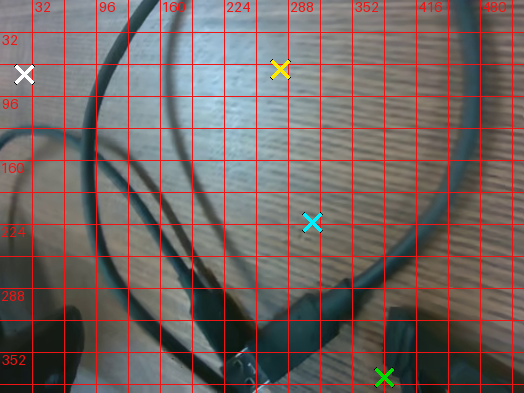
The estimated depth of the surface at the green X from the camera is 10.4 cm.
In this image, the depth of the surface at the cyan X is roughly 10.8 cm.
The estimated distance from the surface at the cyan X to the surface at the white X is 15.3 cm.
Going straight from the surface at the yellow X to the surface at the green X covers 9.6 cm.
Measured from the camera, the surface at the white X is 16.1 cm away.
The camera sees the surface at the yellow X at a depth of 10.8 cm.
